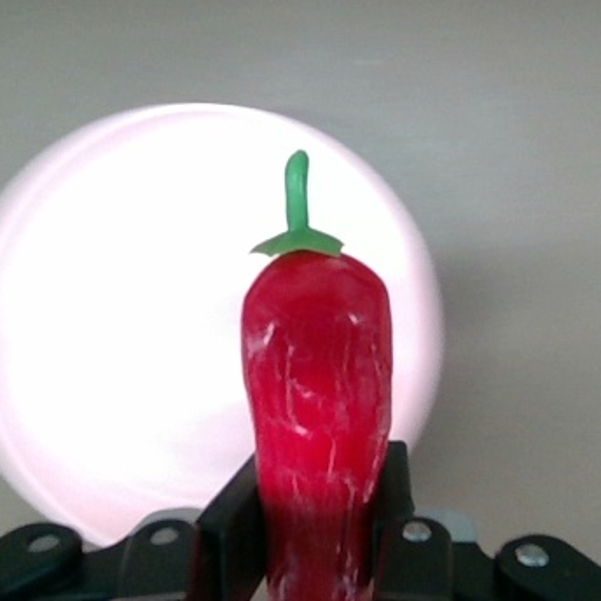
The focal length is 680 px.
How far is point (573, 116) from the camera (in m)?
0.326
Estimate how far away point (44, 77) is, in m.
0.314
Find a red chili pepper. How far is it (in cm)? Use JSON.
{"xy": [317, 320], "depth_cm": 13.0}
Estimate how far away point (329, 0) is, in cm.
32.2
